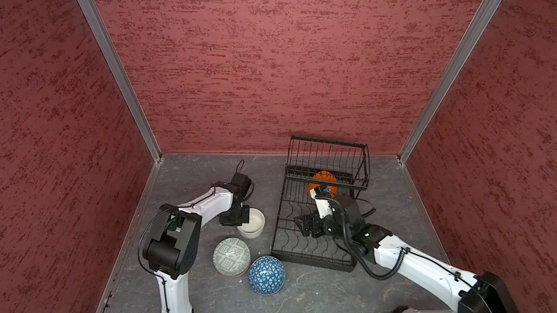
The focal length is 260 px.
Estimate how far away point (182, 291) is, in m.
0.60
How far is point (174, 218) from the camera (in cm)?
56.4
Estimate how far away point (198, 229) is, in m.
0.54
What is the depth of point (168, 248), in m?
0.52
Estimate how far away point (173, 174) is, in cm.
116.9
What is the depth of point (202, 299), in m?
0.82
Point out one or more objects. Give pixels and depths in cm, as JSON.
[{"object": "green patterned ceramic bowl", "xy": [232, 256], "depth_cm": 87.0}, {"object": "blue patterned ceramic bowl", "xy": [267, 275], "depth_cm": 84.5}]
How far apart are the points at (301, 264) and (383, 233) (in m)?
0.36
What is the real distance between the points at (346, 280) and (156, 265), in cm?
61.2
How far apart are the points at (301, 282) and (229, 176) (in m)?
0.55
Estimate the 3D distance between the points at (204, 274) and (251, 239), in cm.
20.1
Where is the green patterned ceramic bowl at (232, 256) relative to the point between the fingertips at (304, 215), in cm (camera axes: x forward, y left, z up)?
2.9, 23.9, -14.4
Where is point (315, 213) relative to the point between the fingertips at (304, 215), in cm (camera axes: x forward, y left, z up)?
-8.0, -2.2, 1.7
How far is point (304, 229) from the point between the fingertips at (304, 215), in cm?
9.8
